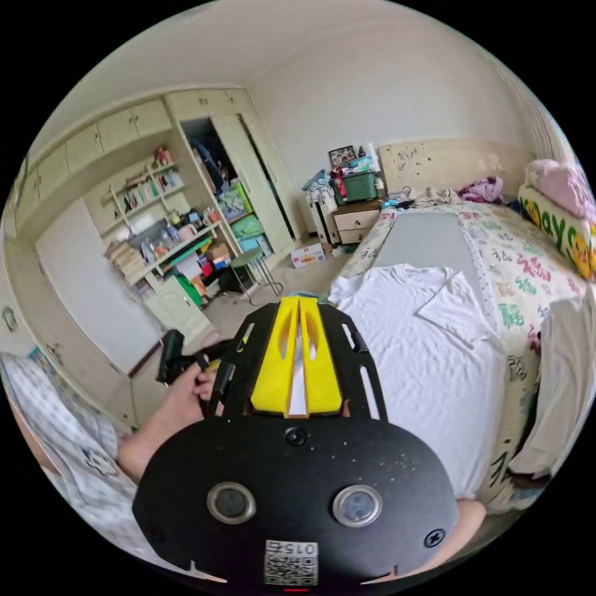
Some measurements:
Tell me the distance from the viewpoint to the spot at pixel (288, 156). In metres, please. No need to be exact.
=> 2.2
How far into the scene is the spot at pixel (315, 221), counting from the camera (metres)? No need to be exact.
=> 2.2
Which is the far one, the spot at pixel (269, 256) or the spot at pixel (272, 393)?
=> spot at pixel (269, 256)
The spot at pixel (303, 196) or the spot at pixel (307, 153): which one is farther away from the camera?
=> spot at pixel (303, 196)
